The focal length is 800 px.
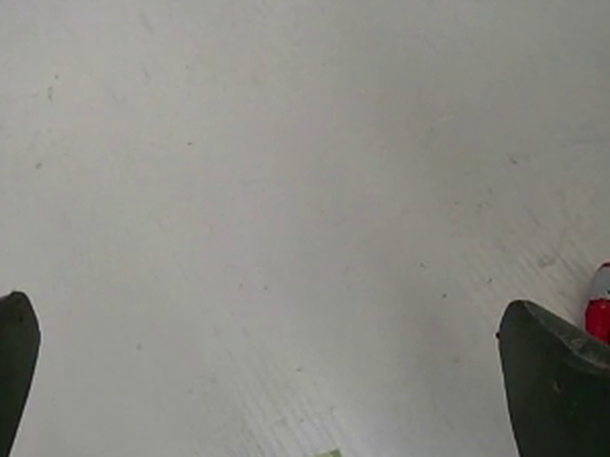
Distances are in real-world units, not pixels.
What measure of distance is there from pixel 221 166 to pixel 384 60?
3.13 inches

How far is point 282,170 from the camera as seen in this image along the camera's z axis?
0.325 meters

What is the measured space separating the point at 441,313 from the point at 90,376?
146mm

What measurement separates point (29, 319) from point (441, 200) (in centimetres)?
19.1

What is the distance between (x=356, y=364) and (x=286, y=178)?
0.260ft

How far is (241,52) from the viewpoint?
340mm

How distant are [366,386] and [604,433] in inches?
7.95

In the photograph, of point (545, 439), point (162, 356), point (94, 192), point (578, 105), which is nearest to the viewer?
point (545, 439)

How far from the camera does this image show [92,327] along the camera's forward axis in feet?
1.092

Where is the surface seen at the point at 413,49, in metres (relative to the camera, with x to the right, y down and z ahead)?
(0.043, -0.071, 0.321)

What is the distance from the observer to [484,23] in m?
0.315

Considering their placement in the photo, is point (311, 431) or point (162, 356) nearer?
point (311, 431)

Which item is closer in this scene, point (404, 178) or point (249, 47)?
point (404, 178)

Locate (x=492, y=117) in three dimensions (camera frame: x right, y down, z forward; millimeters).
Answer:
(72, -43, 307)

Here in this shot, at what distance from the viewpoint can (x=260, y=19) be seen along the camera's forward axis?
341 mm

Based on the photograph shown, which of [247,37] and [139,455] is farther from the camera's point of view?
[247,37]

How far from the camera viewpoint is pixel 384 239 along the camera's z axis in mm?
309

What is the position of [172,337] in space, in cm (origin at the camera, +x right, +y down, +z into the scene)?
(-5.4, 4.4, 32.3)

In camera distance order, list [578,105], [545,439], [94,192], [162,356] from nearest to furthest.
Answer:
[545,439], [578,105], [162,356], [94,192]

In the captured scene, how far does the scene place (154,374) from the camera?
32.2cm

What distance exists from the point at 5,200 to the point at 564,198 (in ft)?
0.779

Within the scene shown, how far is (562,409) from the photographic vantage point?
0.117 m

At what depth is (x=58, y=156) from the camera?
353 mm
